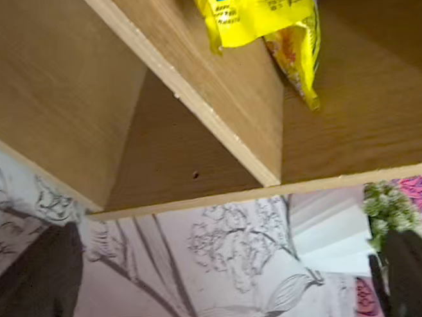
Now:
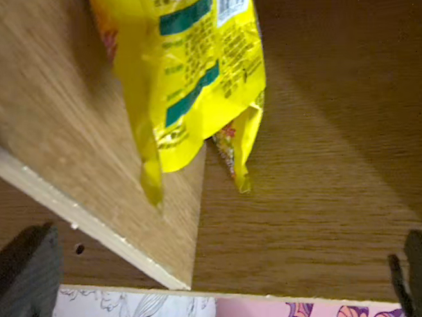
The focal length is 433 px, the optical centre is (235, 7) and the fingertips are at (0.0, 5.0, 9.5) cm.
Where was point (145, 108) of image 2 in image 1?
out of view
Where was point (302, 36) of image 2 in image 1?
out of view
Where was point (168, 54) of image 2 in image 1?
out of view
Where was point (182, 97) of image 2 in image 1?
out of view
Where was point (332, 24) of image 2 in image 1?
out of view
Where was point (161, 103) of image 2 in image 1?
out of view
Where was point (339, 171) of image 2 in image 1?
[391, 79]
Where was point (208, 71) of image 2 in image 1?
out of view
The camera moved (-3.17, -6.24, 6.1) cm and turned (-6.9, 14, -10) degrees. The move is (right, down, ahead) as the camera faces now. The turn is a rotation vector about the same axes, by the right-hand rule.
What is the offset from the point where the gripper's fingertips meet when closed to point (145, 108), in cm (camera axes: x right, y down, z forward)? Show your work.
Match in image 1: out of view, so can't triangulate
Depth by eye ≈ 11.7 cm
Right of the camera = (x - centre x) * depth / focal length = (145 - 235) * 11.7 / 433 = -2.4 cm
Down from the camera = (y - centre y) * depth / focal length = (108 - 7) * 11.7 / 433 = 2.7 cm
From the fingertips = (right, down, depth) - fingertips = (-2.4, 2.7, 11.7) - (0.0, 5.0, 9.5) = (-2.4, -2.3, 2.2) cm
Would closing now pinch that exact spot? no
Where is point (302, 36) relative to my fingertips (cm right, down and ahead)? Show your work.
Match in image 1: out of view, so can't triangulate
Depth by eye ≈ 28.3 cm
Right of the camera = (x - centre x) * depth / focal length = (302 - 235) * 28.3 / 433 = 4.4 cm
Down from the camera = (y - centre y) * depth / focal length = (36 - 7) * 28.3 / 433 = 1.9 cm
From the fingertips = (right, down, depth) - fingertips = (4.4, 1.9, 28.3) - (0.0, 5.0, 9.5) = (4.4, -3.1, 18.8) cm
Would closing now pinch that exact spot? no
